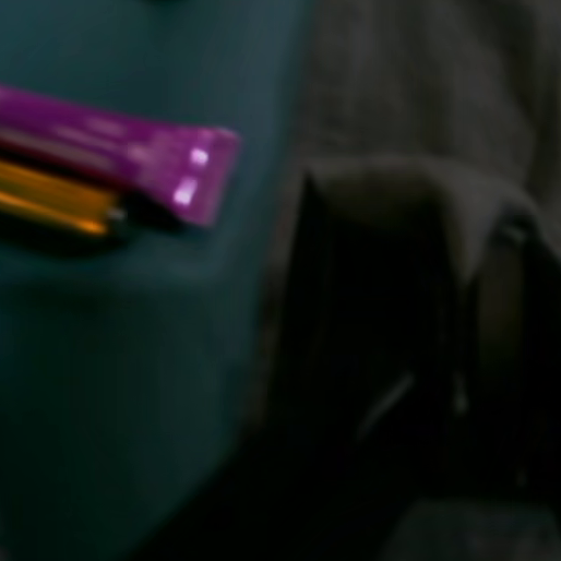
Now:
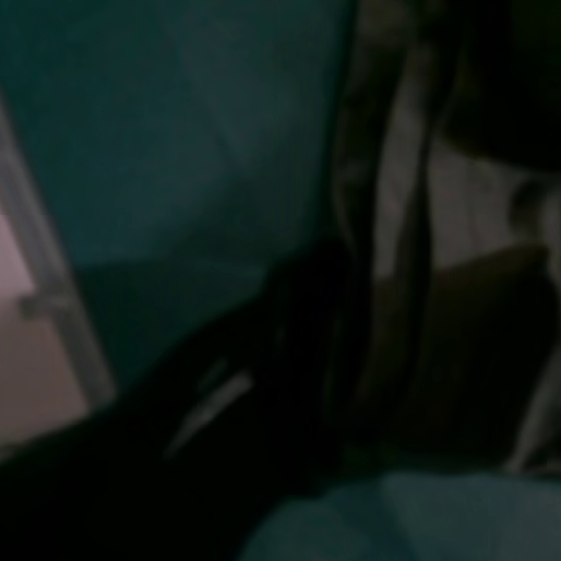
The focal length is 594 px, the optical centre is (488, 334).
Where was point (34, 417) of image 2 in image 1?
out of view
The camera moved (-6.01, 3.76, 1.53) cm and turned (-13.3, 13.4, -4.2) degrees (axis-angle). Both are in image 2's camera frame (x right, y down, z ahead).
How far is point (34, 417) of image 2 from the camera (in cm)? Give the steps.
Same point in image 1: out of view, so can't triangulate
Depth by eye: about 8.7 cm
